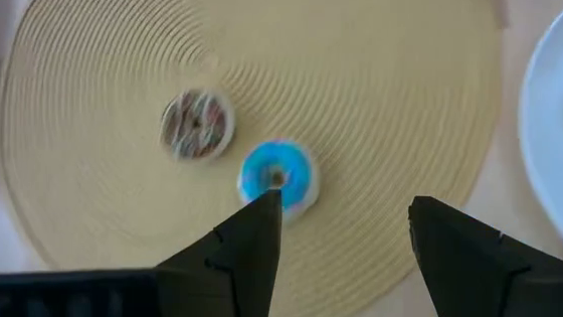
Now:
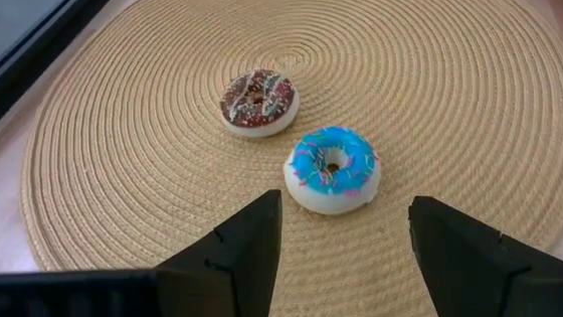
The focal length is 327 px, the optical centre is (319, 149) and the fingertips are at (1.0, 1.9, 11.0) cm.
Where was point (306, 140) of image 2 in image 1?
[249, 161]
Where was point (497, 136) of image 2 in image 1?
[411, 125]
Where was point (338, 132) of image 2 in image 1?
[276, 149]
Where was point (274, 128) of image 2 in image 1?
[217, 152]
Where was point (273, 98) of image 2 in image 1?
[208, 126]
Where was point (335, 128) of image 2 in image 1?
[272, 144]
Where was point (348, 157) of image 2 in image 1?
[288, 172]
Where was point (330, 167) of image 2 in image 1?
[274, 184]
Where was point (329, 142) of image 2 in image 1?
[269, 162]
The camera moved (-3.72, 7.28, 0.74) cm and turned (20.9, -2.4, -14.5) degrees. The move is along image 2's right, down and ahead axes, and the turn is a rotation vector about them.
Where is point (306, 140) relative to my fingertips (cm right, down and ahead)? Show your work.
Match in image 1: (249, 161)
Lens distortion: small
Without the rotation = (249, 161) rotated by (-20.9, 2.4, 14.5) degrees = (242, 267)
Parallax in y = 267 - 140 = 127 px
Pixels from centre = 267 - 149 = 118 px
Depth = (focal length * move down - pixels from centre * move ahead) / parallax = (327 * 7.28 - 118 * 0.74) / 127 = (2380.56 - 87.32) / 127 = 2293.24 / 127 = 18.1 cm
Right of the camera = (x - centre x) * depth / focal length = (306 - 319) * 18.1 / 327 = -0.7 cm
Down from the camera = (y - centre y) * depth / focal length = (140 - 149) * 18.1 / 327 = -0.5 cm
Offset = (right, down, depth) - fingertips = (-0.7, -0.5, 18.1) - (1.0, 1.9, 11.0) = (-1.7, -2.4, 7.1) cm
Between the fingers? no
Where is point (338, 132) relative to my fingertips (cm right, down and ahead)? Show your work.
Match in image 1: (276, 149)
Lens distortion: small
Without the rotation = (276, 149) rotated by (-20.9, 2.4, 14.5) degrees = (273, 262)
Parallax in y = 262 - 132 = 130 px
Pixels from centre = 262 - 149 = 113 px
Depth = (focal length * move down - pixels from centre * move ahead) / parallax = (327 * 7.28 - 113 * 0.74) / 130 = (2380.56 - 83.62) / 130 = 2296.94 / 130 = 17.7 cm
Right of the camera = (x - centre x) * depth / focal length = (338 - 319) * 17.7 / 327 = 1.0 cm
Down from the camera = (y - centre y) * depth / focal length = (132 - 149) * 17.7 / 327 = -0.9 cm
Offset = (right, down, depth) - fingertips = (1.0, -0.9, 17.7) - (1.0, 1.9, 11.0) = (0.0, -2.8, 6.7) cm
Between the fingers? no
